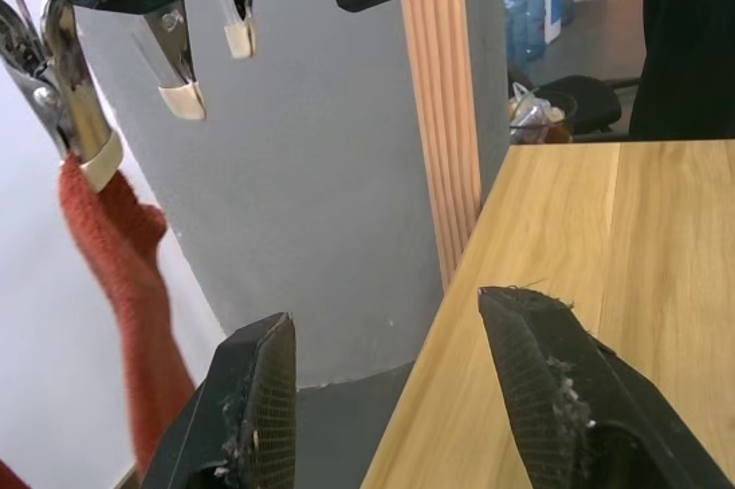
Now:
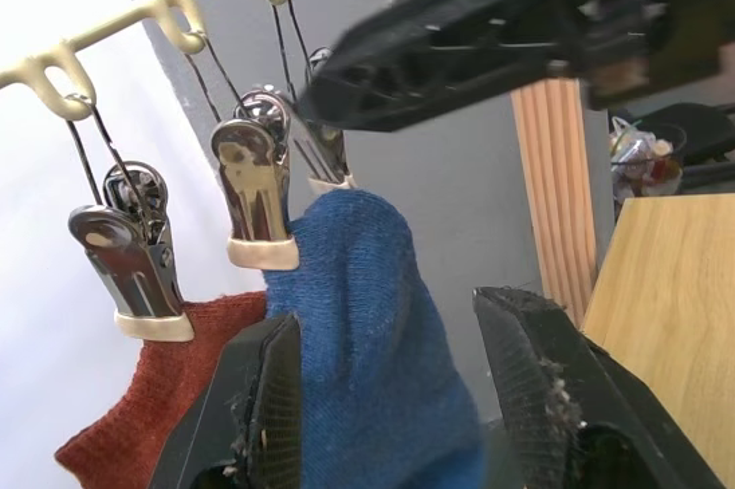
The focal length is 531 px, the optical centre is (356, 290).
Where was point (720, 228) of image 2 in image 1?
[586, 172]
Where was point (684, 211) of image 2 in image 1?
[558, 157]
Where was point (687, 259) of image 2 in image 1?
[556, 197]
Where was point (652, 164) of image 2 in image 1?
[546, 129]
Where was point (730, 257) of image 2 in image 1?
[590, 196]
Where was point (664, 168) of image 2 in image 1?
[557, 134]
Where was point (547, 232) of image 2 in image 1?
[437, 169]
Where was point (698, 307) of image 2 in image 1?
[560, 237]
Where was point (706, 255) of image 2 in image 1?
[572, 194]
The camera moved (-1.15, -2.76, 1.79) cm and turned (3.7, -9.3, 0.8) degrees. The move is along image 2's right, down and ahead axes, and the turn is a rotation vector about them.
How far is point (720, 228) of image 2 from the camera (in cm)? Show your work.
In image 1: (586, 172)
Lens distortion: small
With the camera's turn undone = (586, 172) rotated by (-3.7, 9.3, -0.8) degrees = (692, 195)
Shift in y = 195 - 228 = -33 px
Pixels from centre = 195 - 290 = -95 px
Depth = (focal length * move down - pixels from centre * move ahead) / shift = (531 * (-2.76) - (-95) * 1.79) / (-33) = (-1465.56 - (-170.05)) / (-33) = -1295.51 / (-33) = 39.3 cm
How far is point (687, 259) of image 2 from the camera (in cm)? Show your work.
In image 1: (556, 197)
Lens distortion: small
With the camera's turn undone = (556, 197) rotated by (-3.7, 9.3, -0.8) degrees = (658, 223)
Shift in y = 223 - 259 = -36 px
Pixels from centre = 223 - 290 = -67 px
Depth = (focal length * move down - pixels from centre * move ahead) / shift = (531 * (-2.76) - (-67) * 1.79) / (-36) = (-1465.56 - (-119.93)) / (-36) = -1345.63 / (-36) = 37.4 cm
